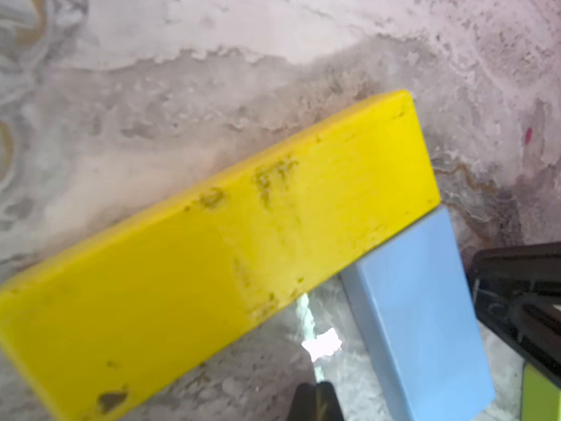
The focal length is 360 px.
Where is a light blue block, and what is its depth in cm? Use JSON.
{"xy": [406, 284], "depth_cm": 8.8}
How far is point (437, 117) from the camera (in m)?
0.104
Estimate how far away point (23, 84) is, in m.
0.065
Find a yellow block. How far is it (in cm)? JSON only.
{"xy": [112, 317], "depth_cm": 6.3}
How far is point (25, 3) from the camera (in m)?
0.064
